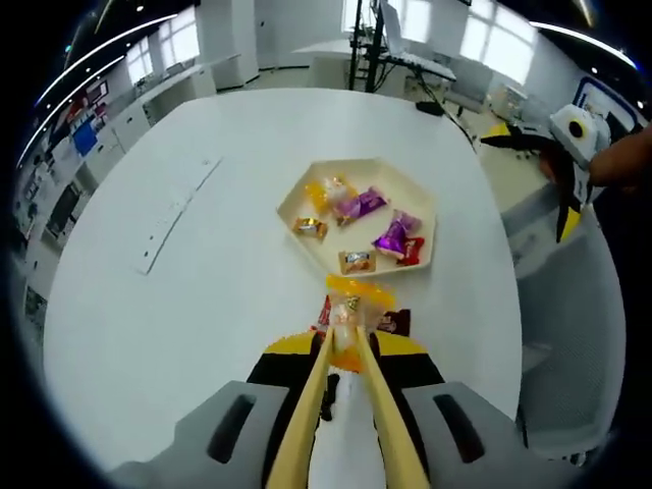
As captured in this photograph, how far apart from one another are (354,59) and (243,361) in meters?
1.864

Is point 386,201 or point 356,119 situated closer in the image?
point 386,201

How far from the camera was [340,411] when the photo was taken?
0.173 metres

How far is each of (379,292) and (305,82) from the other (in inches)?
150.49

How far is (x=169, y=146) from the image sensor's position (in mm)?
433

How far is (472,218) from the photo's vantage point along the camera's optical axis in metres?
0.322

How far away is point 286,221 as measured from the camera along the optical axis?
0.273 metres

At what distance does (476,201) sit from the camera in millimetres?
346

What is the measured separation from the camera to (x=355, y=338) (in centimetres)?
12.2

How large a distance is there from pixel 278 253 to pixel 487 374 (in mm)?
320

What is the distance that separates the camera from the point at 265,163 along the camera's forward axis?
371mm

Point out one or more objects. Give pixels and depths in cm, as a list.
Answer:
- tray [306,229]: 27.1 cm
- yellow wrapped snack [352,304]: 13.8 cm
- white table [204,295]: 23.1 cm

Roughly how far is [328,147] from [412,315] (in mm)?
342

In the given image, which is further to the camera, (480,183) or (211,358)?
(480,183)

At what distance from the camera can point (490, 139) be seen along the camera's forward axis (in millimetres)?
210

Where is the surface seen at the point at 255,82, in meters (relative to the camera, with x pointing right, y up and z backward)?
(-1.639, 3.013, -2.996)

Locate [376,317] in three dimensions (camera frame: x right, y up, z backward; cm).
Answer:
(2.4, -5.2, -14.1)

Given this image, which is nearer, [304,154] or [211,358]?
[211,358]
